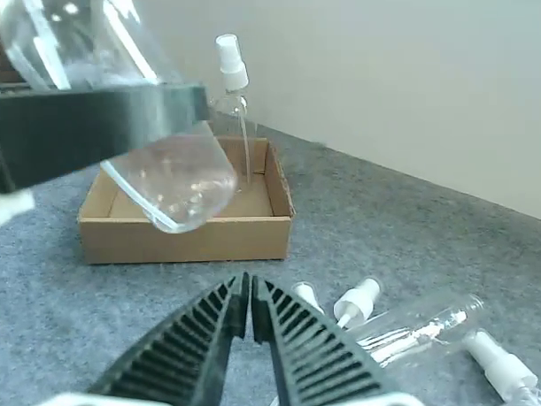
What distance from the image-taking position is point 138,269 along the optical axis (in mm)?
307

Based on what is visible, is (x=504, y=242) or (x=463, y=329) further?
(x=504, y=242)

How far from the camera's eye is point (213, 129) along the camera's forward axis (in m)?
0.377

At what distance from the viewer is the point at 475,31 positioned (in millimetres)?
377

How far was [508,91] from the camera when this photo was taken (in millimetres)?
382

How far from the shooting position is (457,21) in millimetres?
383

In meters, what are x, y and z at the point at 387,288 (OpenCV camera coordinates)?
(0.091, 0.067, 0.308)

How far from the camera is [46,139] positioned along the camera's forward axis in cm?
8.7

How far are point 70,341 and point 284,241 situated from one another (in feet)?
0.525

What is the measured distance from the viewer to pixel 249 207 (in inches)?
15.25

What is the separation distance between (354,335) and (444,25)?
1.026ft

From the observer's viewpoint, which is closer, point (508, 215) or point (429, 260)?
point (429, 260)

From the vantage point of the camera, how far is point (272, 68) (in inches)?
20.65

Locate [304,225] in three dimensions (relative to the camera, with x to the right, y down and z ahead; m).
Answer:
(0.031, 0.021, 0.370)

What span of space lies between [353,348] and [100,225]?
0.238m

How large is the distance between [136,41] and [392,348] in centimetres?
23.3

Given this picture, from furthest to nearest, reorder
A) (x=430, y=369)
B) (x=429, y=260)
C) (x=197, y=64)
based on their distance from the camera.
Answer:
(x=197, y=64) → (x=429, y=260) → (x=430, y=369)
